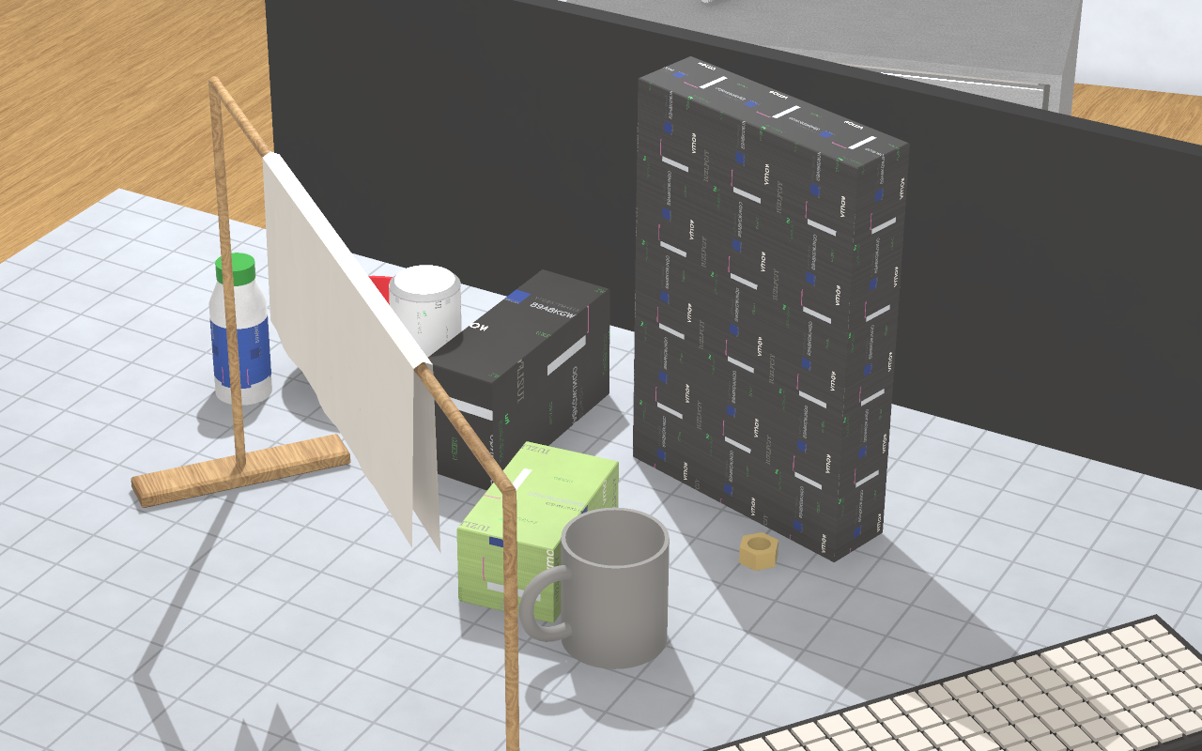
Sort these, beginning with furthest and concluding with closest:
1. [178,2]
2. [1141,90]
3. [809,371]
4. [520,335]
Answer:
[178,2], [1141,90], [520,335], [809,371]

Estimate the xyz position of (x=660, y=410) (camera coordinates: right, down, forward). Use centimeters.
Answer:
(4.4, 2.6, 203.8)

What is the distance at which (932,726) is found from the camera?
1.78 meters

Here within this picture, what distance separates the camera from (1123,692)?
180.7 centimetres

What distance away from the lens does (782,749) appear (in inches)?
69.05

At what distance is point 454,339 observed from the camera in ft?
6.71

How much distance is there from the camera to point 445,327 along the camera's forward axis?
6.684 ft

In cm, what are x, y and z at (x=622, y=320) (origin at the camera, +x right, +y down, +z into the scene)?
(2.0, -5.1, 257.4)

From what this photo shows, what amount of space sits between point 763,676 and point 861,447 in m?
0.19

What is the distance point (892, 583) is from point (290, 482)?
0.45 meters

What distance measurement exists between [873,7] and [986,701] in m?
1.72

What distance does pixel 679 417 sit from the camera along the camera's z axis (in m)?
2.02

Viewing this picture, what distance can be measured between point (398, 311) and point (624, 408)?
21.3cm

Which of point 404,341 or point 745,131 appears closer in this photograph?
point 404,341

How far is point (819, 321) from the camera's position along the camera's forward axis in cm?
188.2

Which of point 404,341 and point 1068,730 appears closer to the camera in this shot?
point 404,341

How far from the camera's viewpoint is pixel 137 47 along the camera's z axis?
448.8 centimetres
